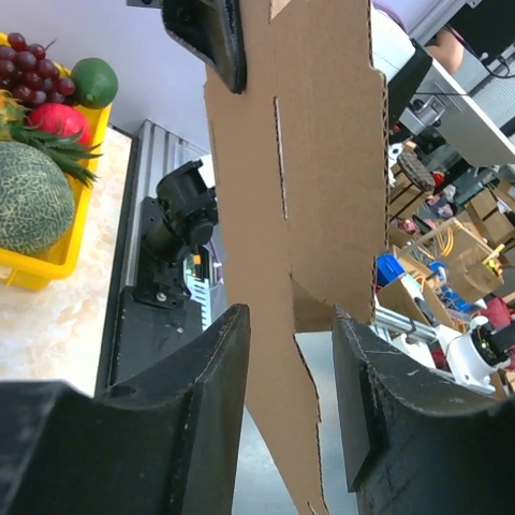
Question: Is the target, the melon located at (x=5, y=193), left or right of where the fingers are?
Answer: left

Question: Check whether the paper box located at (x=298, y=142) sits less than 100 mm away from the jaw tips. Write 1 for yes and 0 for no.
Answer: 1

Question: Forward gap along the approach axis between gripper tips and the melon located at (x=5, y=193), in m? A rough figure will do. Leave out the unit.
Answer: 0.21

